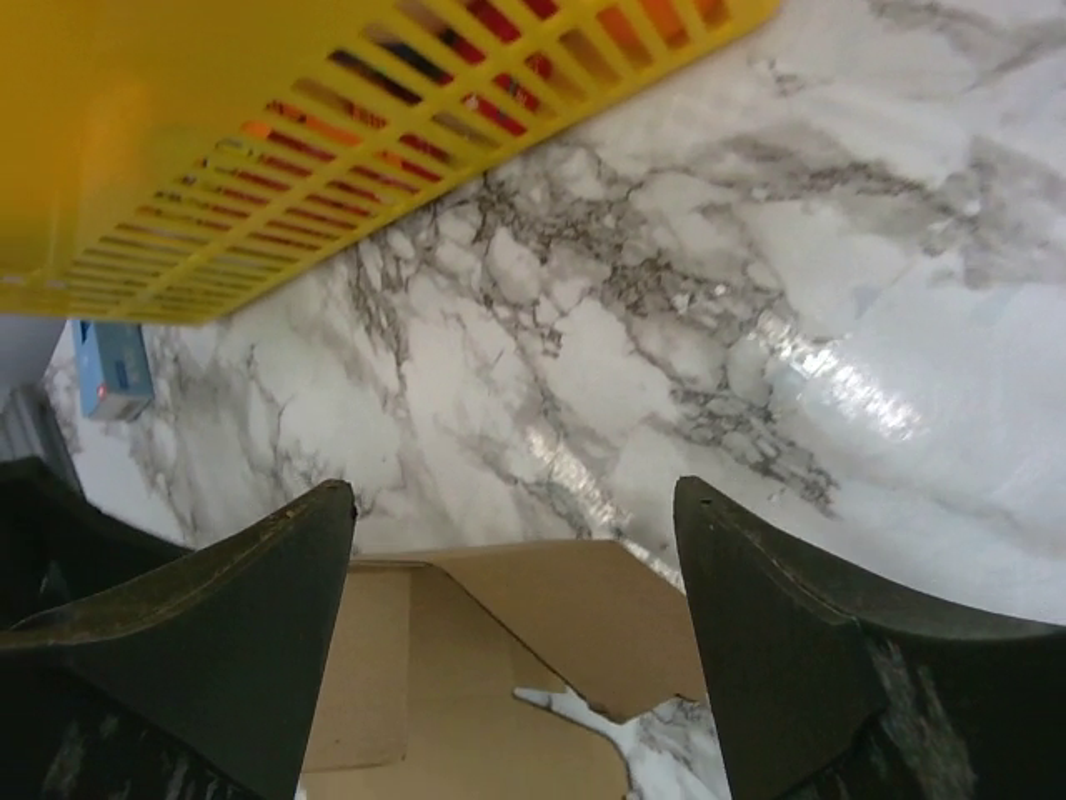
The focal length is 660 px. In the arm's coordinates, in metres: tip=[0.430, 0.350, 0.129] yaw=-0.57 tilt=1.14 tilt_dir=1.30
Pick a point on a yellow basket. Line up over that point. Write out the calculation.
Yellow basket: at (202, 149)
Where the gripper would land: (685, 498)
Gap right in the picture ≈ -0.129 m
Gap up in the picture ≈ 0.126 m
Picture right, in the arm's axes = (cos(yaw), sin(yaw)) = (cos(-0.57), sin(-0.57)) = (0.842, -0.540)
Picture up, in the arm's axes = (-sin(yaw), cos(yaw)) = (0.540, 0.842)
Move = gap right × picture right + gap up × picture up = -0.129 × (0.842, -0.540) + 0.126 × (0.540, 0.842) = (-0.041, 0.176) m
New position = tip + move = (0.430, 0.350) + (-0.041, 0.176) = (0.389, 0.526) m
Length of the move = √((-0.041)² + 0.176²) = 0.181 m
Lined up already (within 0.02 m)? 0.181 ≥ 0.02, so no
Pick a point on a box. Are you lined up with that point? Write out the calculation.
Box: at (109, 349)
Where the gripper would land: (685, 498)
Gap right in the picture ≈ -0.412 m
Gap up in the picture ≈ 0.116 m
Picture right, in the arm's axes = (cos(yaw), sin(yaw)) = (cos(-0.57), sin(-0.57)) = (0.842, -0.540)
Picture up, in the arm's axes = (-sin(yaw), cos(yaw)) = (0.540, 0.842)
Move = gap right × picture right + gap up × picture up = -0.412 × (0.842, -0.540) + 0.116 × (0.540, 0.842) = (-0.284, 0.320) m
New position = tip + move = (0.430, 0.350) + (-0.284, 0.320) = (0.146, 0.670) m
Length of the move = √((-0.284)² + 0.320²) = 0.428 m
Lined up (within 0.02 m)? 0.428 ≥ 0.02, so no
